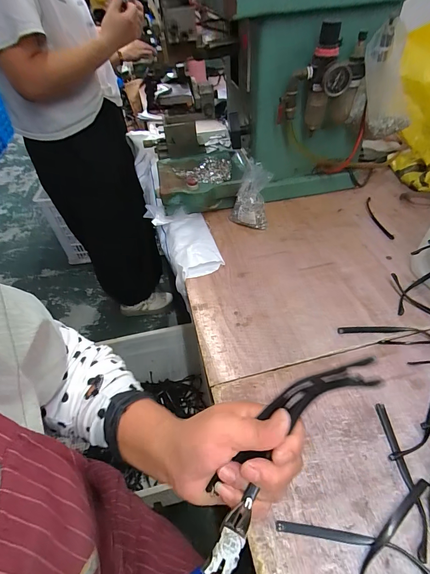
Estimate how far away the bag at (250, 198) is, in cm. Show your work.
Edge pixels: (260, 163), (243, 226)
Real span ~ 12.4 cm
Span in the image = sqrt((260 - 243)**2 + (226 - 163)**2) = 65 px
Focal length ~ 310 px
Distance from the camera = focal length * real span / span in the image = 310 * 12.4 / 65 = 59.1 cm
